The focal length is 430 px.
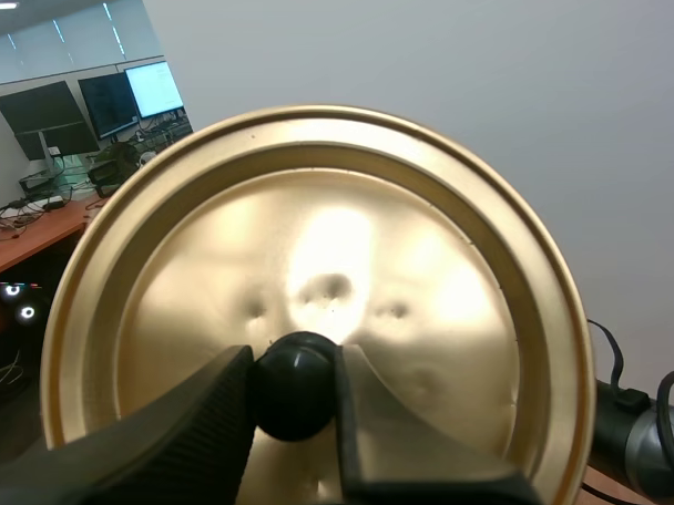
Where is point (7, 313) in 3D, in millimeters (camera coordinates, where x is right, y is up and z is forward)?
(-1690, -316, 2202)

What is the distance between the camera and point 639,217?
466mm

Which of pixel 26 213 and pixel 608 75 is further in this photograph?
pixel 26 213

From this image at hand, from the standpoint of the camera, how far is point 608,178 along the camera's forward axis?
0.458 metres

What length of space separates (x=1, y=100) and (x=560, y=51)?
112.70 inches

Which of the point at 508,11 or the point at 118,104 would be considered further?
the point at 118,104

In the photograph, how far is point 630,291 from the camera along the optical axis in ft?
1.669

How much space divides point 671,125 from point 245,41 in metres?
0.468

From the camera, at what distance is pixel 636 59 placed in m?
0.401

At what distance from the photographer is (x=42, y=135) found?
240.3cm

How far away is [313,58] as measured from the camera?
501mm

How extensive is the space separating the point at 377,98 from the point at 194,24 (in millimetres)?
246

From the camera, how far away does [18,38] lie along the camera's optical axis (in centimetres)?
346.2

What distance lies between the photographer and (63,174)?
2.476 meters

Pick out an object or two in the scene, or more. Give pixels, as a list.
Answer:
- lid [313,235]

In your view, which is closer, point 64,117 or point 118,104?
point 64,117

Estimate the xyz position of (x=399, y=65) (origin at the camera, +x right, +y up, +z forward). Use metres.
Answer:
(0.069, 0.206, 0.475)

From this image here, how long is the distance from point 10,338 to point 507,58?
2668mm
